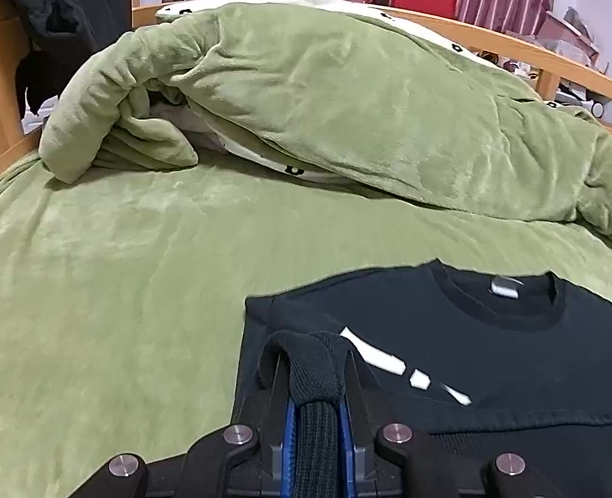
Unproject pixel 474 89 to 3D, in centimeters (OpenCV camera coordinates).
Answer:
(30.6, -29.6, 58.5)

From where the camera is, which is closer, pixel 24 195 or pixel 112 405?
pixel 112 405

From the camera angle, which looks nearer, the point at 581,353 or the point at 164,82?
the point at 581,353

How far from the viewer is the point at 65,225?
428 mm

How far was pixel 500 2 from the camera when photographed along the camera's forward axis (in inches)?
65.22

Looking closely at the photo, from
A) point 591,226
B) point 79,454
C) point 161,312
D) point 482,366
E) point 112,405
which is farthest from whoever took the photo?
point 591,226

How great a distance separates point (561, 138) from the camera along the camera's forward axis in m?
0.505

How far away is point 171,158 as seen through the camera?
538 mm

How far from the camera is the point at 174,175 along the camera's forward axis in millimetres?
539

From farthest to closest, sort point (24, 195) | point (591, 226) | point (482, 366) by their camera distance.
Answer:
1. point (591, 226)
2. point (24, 195)
3. point (482, 366)

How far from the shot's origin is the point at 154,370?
278 millimetres

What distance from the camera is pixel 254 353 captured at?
0.939 feet

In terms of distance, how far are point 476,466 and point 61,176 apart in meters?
0.621

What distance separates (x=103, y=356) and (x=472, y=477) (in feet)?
1.020

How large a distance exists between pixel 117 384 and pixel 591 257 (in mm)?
635

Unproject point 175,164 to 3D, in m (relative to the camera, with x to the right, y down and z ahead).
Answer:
(-0.205, -0.134, 0.550)

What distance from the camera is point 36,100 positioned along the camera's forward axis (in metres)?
0.604

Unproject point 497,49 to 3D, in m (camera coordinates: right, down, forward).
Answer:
(0.469, -0.500, 0.732)

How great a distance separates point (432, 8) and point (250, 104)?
5.606ft

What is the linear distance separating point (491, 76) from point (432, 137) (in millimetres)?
293

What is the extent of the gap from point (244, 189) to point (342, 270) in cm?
20.2

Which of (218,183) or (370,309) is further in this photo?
(218,183)

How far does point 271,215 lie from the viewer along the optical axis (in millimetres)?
464
